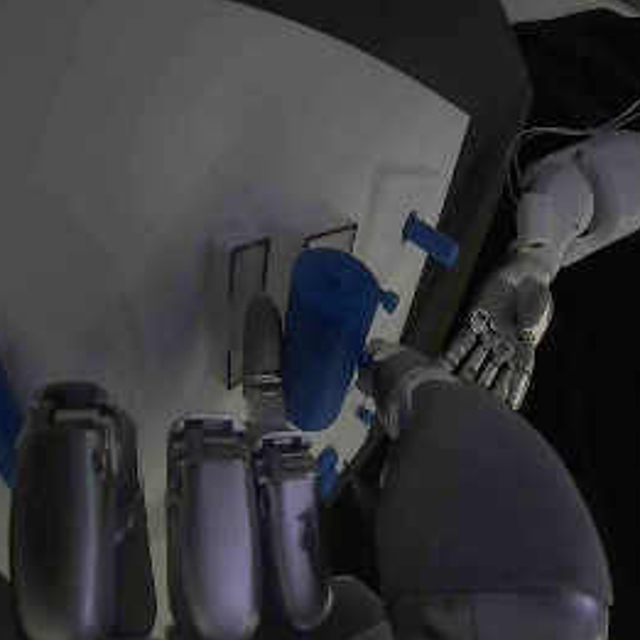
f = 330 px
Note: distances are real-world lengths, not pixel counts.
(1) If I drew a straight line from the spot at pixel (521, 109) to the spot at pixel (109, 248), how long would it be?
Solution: Somewhere around 62.5 centimeters.
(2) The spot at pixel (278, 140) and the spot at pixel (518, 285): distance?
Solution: 31.7 centimeters
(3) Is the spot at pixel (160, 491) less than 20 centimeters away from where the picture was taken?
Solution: Yes
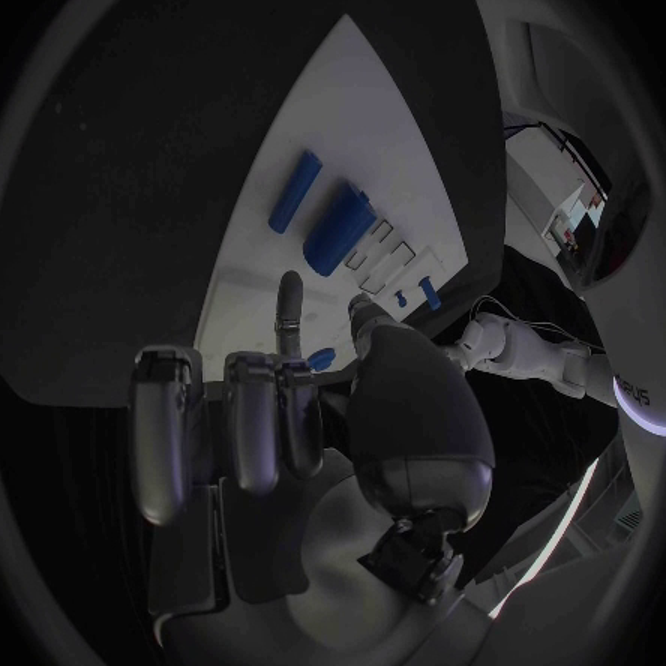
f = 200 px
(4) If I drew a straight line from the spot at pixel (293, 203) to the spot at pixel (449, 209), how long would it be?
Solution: Somewhere around 19.7 centimeters.
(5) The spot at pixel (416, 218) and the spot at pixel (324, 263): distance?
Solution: 12.3 centimeters
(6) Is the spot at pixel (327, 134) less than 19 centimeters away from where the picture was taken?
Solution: Yes
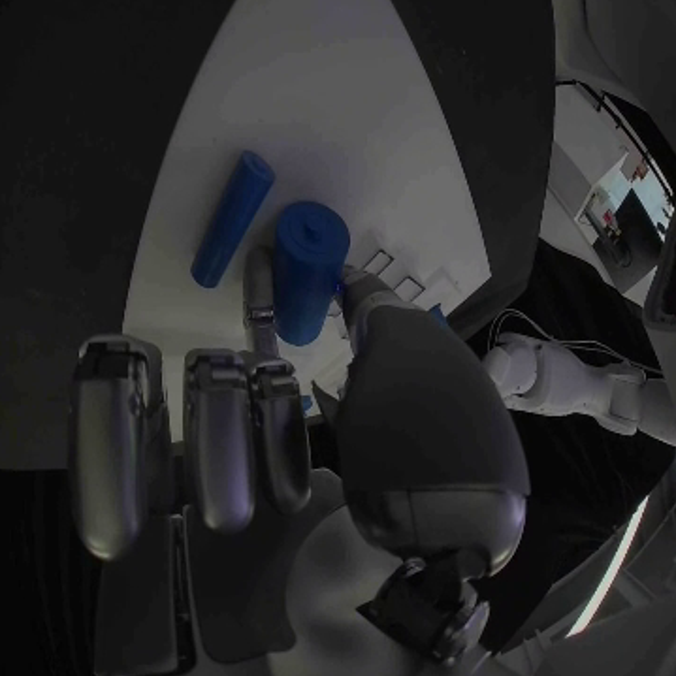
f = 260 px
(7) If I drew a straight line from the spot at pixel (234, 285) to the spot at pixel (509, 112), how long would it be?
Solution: Somewhere around 19.4 centimeters.
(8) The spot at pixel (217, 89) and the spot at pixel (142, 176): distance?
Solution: 3.9 centimeters
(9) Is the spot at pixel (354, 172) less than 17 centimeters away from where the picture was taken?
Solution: Yes
